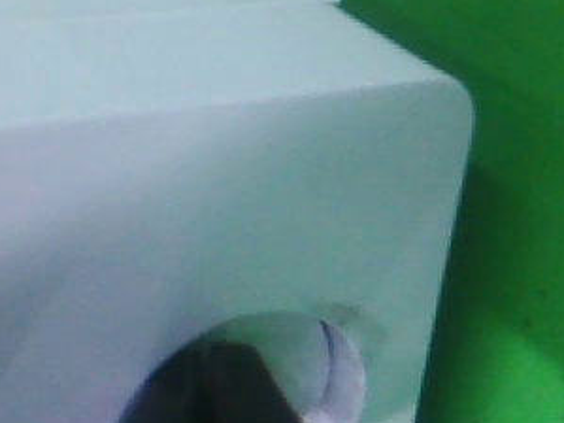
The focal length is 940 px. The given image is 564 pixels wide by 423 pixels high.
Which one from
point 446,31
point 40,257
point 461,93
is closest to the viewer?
point 40,257

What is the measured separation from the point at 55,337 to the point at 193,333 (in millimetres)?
17

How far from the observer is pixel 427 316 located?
12.6 cm

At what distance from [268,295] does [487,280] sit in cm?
4.4

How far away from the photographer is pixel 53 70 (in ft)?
0.324

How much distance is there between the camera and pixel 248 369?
10.7cm

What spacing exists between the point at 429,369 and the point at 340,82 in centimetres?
6.5

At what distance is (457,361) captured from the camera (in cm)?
15.0

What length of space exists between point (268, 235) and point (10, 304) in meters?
0.030

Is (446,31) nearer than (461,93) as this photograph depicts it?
No

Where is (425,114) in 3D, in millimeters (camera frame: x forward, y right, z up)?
(112, 17, 11)

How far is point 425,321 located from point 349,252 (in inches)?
0.72

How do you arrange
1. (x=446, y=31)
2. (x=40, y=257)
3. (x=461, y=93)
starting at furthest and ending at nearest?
(x=446, y=31) > (x=461, y=93) > (x=40, y=257)

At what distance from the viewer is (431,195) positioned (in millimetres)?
117

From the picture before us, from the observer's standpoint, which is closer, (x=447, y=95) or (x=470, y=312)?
(x=447, y=95)

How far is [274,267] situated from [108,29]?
0.035 metres

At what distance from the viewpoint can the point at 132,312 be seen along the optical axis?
0.334ft

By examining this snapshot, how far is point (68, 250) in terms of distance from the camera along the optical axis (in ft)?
0.310

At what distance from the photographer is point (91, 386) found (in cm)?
10.3

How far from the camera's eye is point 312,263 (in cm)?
11.2

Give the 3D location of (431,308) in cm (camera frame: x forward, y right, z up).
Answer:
(12.6, 1.9, -1.3)

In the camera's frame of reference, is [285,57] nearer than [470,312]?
Yes

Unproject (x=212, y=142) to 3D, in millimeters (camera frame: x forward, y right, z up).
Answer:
(98, -7, 7)
